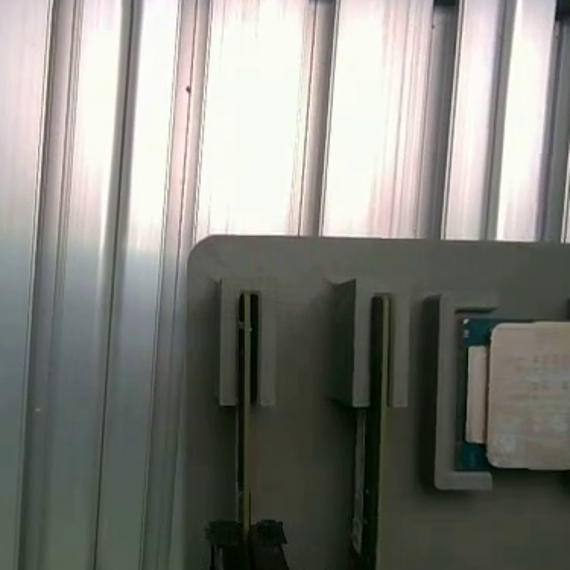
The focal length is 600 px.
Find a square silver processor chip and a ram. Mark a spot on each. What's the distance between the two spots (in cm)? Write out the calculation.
Square silver processor chip: pixel (546, 394), depth ~ 17.4 cm
Ram: pixel (247, 379), depth ~ 16.3 cm
Difference in the image plane ~ 8.8 cm
Depth difference = 17.4 - 16.3 = 1.1 cm
Distance = sqrt(difference in the image plane**2 + depth difference**2) = sqrt(8.8**2 + 1.1**2) = 8.9 cm
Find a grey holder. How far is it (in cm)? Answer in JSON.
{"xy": [487, 280], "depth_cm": 18.5}
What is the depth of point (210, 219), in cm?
18.8
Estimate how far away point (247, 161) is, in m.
0.189
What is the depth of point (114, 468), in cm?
19.0
